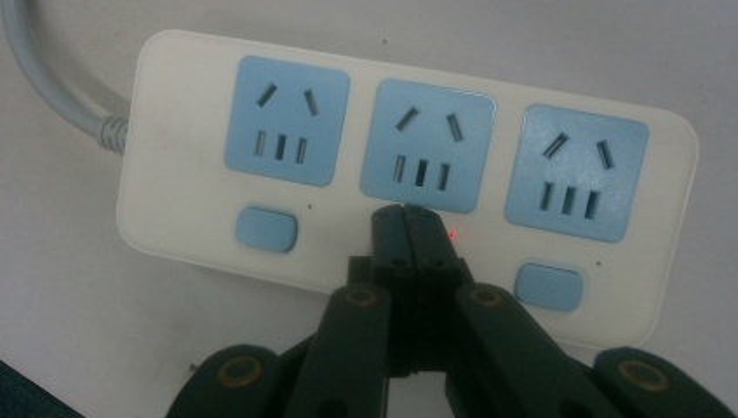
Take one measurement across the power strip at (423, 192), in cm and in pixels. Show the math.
Physical span ≈ 16.1 cm
Edges: (128, 141), (676, 236)
Span in pixels = √((676 - 128)² + (236 - 141)²) = 556 px
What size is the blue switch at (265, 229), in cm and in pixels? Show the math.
Physical span ≈ 1.8 cm
Edges: (237, 222), (294, 236)
Span in pixels = √((294 - 237)² + (236 - 222)²) = 59 px
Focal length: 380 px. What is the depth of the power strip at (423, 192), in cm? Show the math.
Depth = focal length × physical span / span in pixels = 380 × 16.1 / 556 = 11.0 cm
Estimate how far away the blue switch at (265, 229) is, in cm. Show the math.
Depth = focal length × physical span / span in pixels = 380 × 1.8 / 59 = 11.6 cm
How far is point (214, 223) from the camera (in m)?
0.114
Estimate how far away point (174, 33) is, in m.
0.113
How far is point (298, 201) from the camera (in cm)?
11.1
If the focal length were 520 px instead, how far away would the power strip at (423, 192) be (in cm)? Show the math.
Depth = focal length × physical span / span in pixels = 520 × 16.1 / 556 = 15.1 cm
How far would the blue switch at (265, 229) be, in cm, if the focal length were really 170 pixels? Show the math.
Depth = focal length × physical span / span in pixels = 170 × 1.8 / 59 = 5.2 cm
